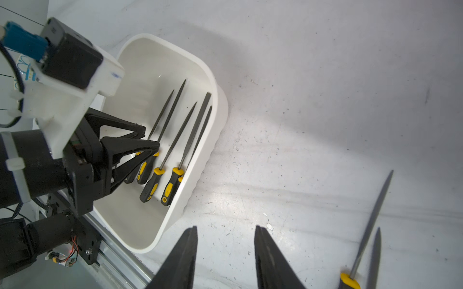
[request] Up or down in my own frame, to aim at the white storage box at (158, 64)?
[reply] Up.
[request] In which lateral direction, left or right, does the white storage box at (158, 64) sit relative to the gripper?
[reply] Left.
[request] how far in front of the tool tip is the white storage box at (158, 64), along the approach
[cm] No need to be exact.
[reply] Approx. 21 cm.
